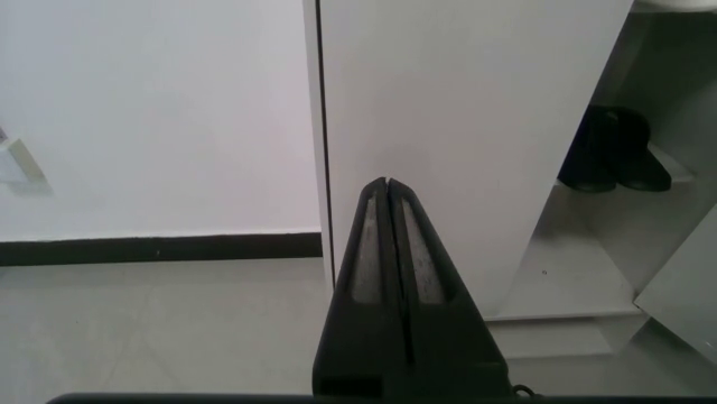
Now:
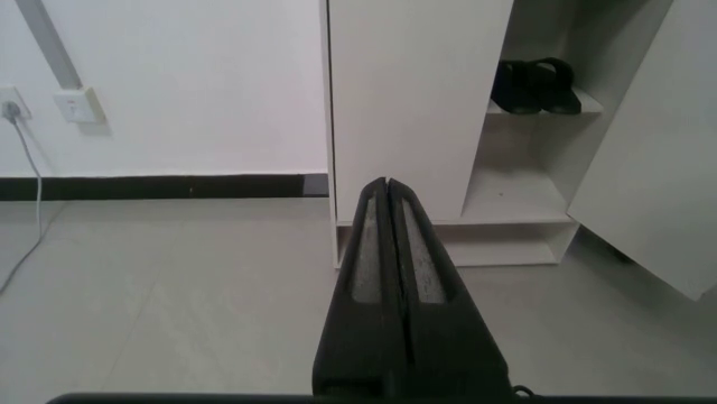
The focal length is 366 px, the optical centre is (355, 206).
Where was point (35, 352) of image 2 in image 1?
out of view
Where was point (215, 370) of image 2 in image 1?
out of view
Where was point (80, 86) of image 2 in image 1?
[3, 140]
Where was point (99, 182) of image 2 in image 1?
[42, 246]
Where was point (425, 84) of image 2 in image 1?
[465, 167]
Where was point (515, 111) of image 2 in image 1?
[581, 188]
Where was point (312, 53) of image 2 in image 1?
[301, 95]
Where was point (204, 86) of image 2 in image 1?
[164, 136]
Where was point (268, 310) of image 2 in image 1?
out of view
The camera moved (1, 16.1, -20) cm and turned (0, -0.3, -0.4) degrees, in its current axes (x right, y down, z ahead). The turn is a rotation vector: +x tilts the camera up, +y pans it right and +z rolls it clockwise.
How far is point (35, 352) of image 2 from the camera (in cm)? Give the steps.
In image 1: out of view, so can't triangulate
Depth ≈ 75.9 cm
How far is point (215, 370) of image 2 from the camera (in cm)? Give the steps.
In image 1: out of view, so can't triangulate
Depth ≈ 73.9 cm
